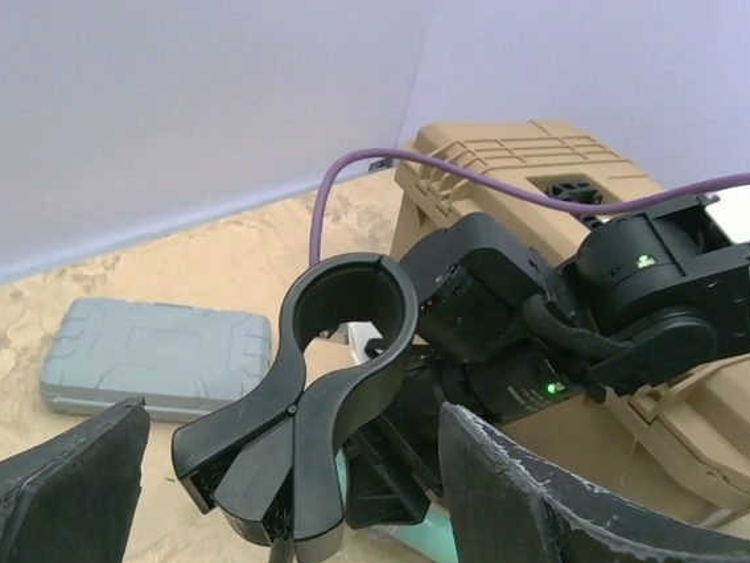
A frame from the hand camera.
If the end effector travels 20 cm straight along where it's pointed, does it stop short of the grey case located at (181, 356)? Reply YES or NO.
YES.
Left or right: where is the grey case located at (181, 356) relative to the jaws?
left
